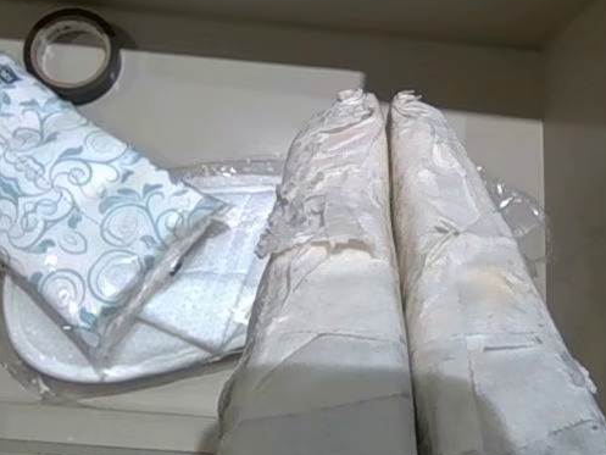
the spot at pixel (535, 42) observed depth ... 533 millimeters.
depth of the spot at pixel (83, 87) ... 517 millimeters.
estimated 3D distance, the tissue pack near (49, 197) to the spot at pixel (572, 304) ... 310 millimeters.
